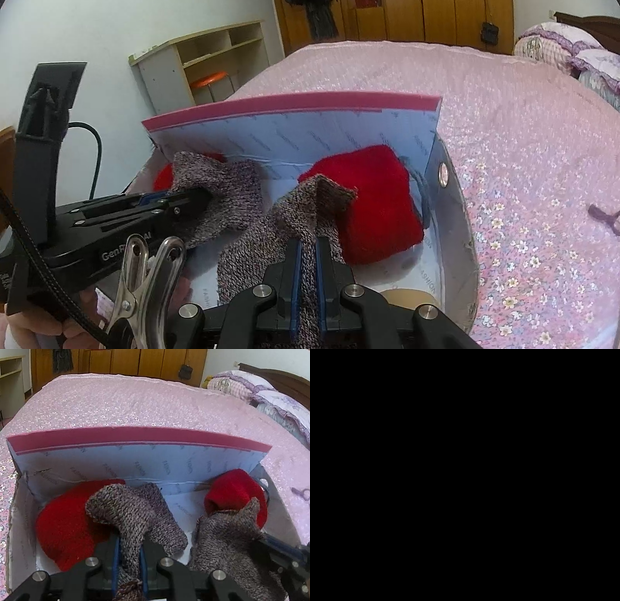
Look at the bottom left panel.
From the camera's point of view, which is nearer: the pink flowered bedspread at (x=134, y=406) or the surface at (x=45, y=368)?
the pink flowered bedspread at (x=134, y=406)
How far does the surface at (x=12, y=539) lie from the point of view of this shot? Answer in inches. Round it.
3in
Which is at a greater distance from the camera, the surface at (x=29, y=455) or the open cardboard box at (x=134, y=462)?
the open cardboard box at (x=134, y=462)
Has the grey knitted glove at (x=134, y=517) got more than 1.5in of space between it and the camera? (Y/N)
Y
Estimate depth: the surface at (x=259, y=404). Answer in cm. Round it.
107cm
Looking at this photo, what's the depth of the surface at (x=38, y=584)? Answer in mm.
47mm
